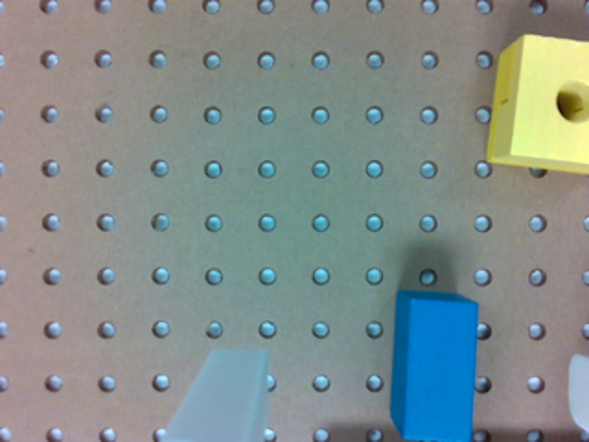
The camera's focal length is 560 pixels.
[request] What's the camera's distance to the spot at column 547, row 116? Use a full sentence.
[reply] From the viewpoint of this photo, the spot at column 547, row 116 is 23 centimeters away.
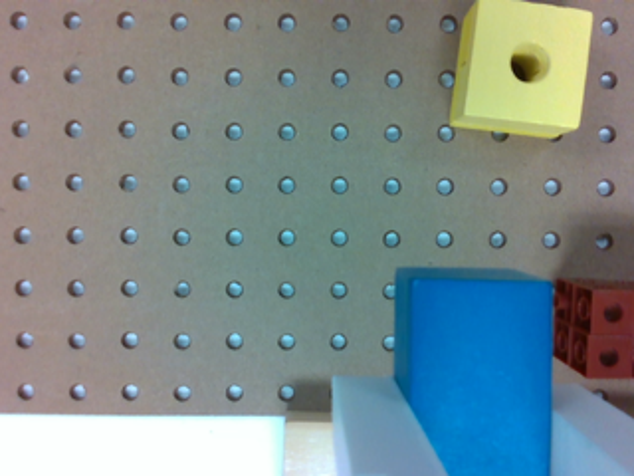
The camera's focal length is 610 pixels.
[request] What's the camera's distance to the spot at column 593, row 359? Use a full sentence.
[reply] From the viewpoint of this photo, the spot at column 593, row 359 is 26 centimeters away.
